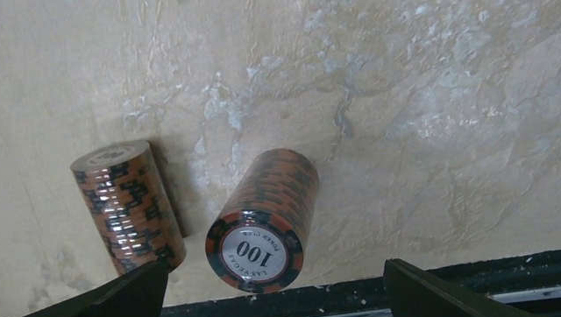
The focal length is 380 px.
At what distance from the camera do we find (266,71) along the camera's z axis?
18.9 centimetres

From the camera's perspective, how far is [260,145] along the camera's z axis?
8.04 inches

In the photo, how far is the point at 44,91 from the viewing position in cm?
21.1

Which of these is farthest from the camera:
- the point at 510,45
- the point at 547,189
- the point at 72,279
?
the point at 72,279

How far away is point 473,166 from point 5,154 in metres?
0.269

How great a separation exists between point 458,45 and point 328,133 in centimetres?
7.2

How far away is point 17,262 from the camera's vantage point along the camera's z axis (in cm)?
26.3

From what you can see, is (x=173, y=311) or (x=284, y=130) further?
(x=173, y=311)

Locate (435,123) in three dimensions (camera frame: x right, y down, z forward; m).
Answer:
(0.076, -0.017, 0.186)

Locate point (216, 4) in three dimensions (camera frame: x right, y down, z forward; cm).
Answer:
(-3.0, -7.2, 18.1)

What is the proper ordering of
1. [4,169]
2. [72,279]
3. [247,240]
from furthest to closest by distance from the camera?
[72,279] > [4,169] > [247,240]

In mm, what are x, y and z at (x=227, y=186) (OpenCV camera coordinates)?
(-30, 16, 216)

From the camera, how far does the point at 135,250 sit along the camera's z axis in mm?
194

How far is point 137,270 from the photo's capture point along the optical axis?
4.74 inches

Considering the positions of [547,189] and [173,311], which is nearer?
[547,189]

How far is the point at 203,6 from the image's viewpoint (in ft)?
0.599

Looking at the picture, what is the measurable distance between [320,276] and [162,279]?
0.118 metres

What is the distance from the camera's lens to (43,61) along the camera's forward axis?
0.671ft

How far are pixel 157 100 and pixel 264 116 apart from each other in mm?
58

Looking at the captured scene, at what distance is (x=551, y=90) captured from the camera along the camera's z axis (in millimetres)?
173

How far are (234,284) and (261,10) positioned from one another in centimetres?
12.4

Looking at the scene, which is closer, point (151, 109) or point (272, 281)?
point (272, 281)

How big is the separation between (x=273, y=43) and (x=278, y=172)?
0.062m
